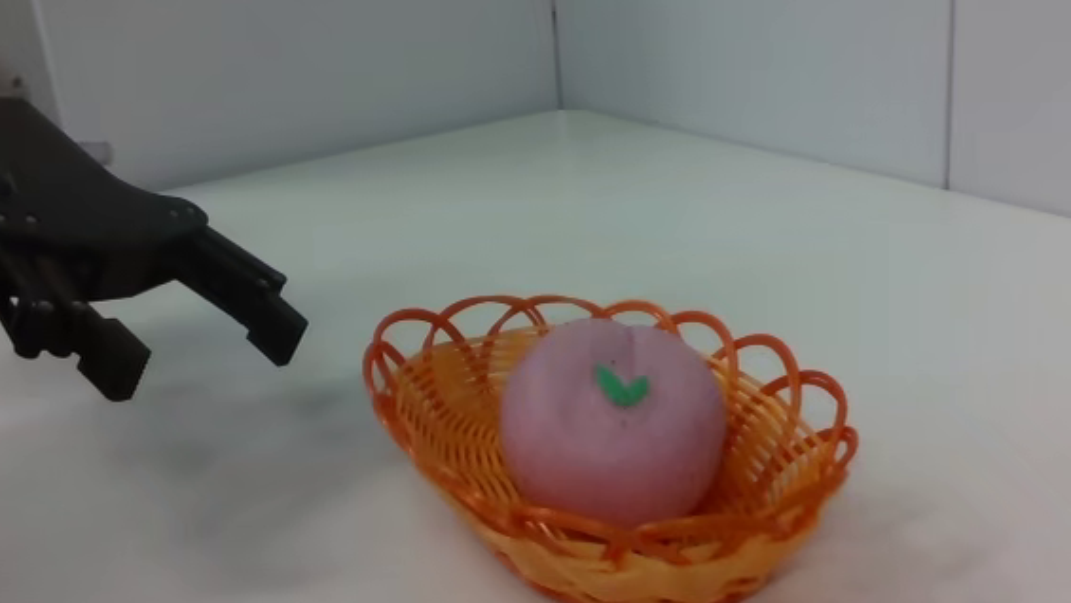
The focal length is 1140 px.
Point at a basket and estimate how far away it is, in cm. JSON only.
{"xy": [436, 395], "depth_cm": 39.0}
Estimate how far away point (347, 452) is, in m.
0.41
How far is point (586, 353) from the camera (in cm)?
32.9
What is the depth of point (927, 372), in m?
0.42
